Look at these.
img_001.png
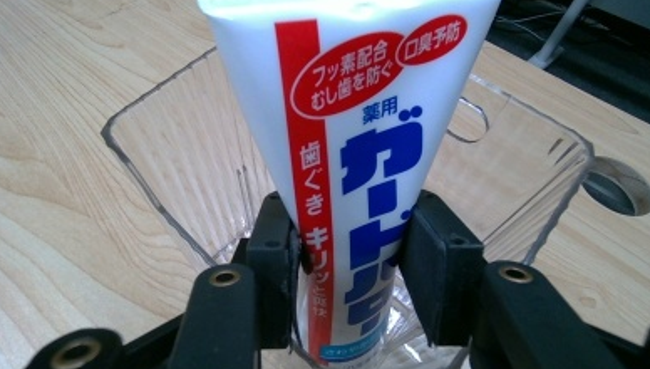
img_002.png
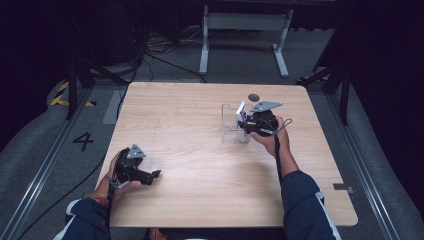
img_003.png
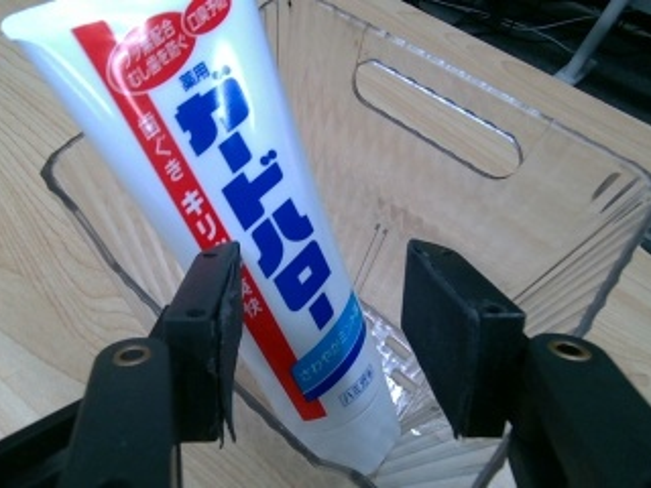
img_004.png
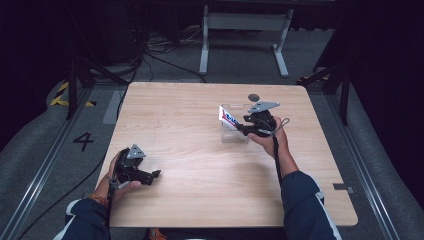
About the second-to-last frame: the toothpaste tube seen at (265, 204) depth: 10 cm
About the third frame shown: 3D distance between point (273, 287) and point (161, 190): 4 cm
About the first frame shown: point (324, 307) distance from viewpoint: 10 cm
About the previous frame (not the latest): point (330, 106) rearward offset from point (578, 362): 8 cm
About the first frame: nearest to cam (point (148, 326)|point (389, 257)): point (389, 257)
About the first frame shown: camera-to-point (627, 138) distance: 28 cm
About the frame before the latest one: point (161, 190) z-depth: 9 cm
